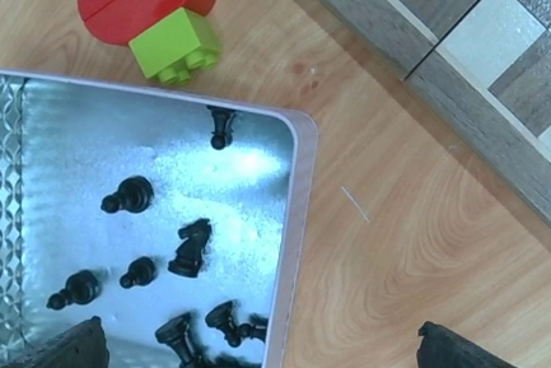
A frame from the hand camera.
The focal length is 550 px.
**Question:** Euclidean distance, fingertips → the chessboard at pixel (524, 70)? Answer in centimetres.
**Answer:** 16.5 centimetres.

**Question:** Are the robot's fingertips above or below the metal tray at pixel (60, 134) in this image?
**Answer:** Below.

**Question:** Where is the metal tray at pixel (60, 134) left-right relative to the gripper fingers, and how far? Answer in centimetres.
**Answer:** Left: 11.6 centimetres.

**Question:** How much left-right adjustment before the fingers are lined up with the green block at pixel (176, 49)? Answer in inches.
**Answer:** Left: 1.6 inches.

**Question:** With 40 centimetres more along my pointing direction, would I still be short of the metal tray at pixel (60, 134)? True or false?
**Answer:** False.

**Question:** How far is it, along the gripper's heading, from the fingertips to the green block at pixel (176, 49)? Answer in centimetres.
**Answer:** 15.8 centimetres.

